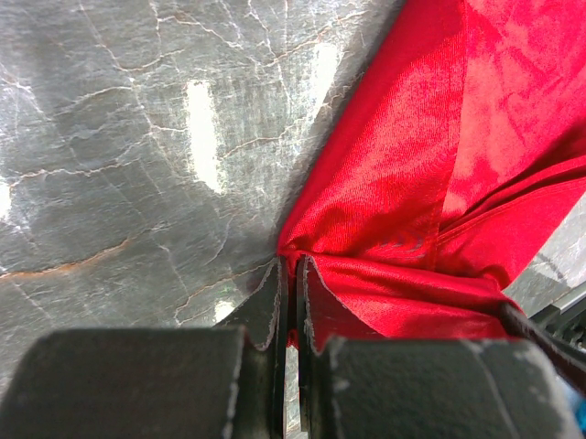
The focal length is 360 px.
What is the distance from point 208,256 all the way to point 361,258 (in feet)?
0.252

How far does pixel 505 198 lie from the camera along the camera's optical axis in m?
0.226

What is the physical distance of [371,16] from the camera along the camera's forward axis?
0.432ft

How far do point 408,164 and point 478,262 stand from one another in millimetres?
118

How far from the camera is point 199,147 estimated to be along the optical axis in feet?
0.382

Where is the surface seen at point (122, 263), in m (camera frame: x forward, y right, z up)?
(0.117, -0.058, -0.014)

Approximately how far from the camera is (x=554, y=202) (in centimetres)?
24.4

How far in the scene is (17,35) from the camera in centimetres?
8.4

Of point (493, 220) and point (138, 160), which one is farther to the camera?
point (493, 220)

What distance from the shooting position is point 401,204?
0.171 meters

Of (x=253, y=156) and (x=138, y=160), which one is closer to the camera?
(x=138, y=160)

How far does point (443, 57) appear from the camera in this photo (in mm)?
138

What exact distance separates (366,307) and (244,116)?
0.361 ft

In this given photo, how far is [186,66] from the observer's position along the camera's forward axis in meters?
0.105

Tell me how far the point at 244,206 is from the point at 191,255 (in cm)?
2.6

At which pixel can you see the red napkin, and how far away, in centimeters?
(403,165), 15.9 centimeters

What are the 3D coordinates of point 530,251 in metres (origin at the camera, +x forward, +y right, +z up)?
(0.259, 0.169, -0.023)
